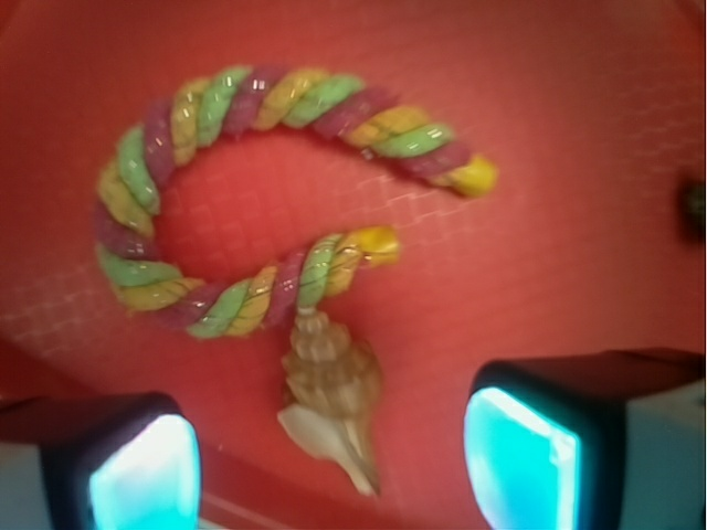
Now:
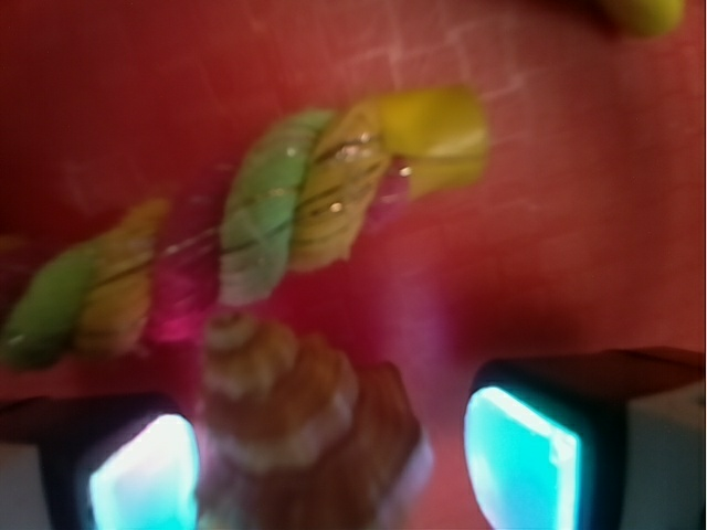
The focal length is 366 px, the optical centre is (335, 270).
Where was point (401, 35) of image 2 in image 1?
[368, 204]
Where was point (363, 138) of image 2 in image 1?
[353, 246]
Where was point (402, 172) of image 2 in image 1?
[367, 258]
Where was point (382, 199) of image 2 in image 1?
[360, 267]
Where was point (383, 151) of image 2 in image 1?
[360, 250]
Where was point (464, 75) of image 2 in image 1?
[394, 218]
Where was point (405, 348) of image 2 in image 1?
[375, 342]
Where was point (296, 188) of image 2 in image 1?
[328, 262]
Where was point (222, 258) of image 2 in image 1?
[300, 288]
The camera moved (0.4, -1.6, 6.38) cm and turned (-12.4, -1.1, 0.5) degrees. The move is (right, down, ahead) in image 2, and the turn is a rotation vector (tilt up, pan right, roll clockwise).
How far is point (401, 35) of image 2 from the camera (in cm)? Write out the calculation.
Match in image 1: (368, 204)
Lens distortion: too large to triangulate
Depth ≈ 4.4 cm
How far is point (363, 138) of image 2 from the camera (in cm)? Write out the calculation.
Match in image 1: (353, 246)
Lens distortion: small
Without the rotation = (353, 246) rotated by (12.4, 1.1, -0.5) degrees = (360, 164)
Parallax in y = 164 − 138 = 26 px
Pixels from centre = 164 − 270 = -106 px
Depth = (focal length × move down − pixels from centre × move ahead) / parallax = (366 × (-1.6) − (-106) × 6.38) / 26 = (-585.6 − (-676.28)) / 26 = 90.68 / 26 = 3.5 cm
